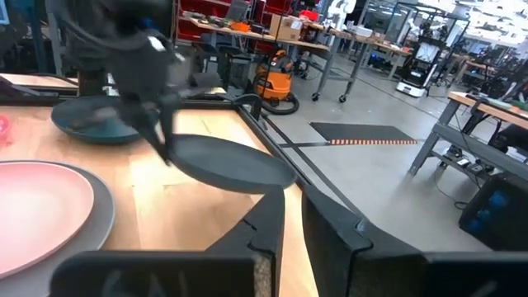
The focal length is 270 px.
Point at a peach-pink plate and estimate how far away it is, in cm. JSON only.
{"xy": [46, 193], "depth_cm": 36.6}
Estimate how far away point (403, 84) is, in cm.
521.5
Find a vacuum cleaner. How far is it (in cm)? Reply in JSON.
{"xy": [272, 83], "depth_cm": 314.6}
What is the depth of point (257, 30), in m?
3.048
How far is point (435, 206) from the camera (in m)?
2.159
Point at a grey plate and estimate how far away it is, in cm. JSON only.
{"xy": [26, 284], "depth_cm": 26.5}
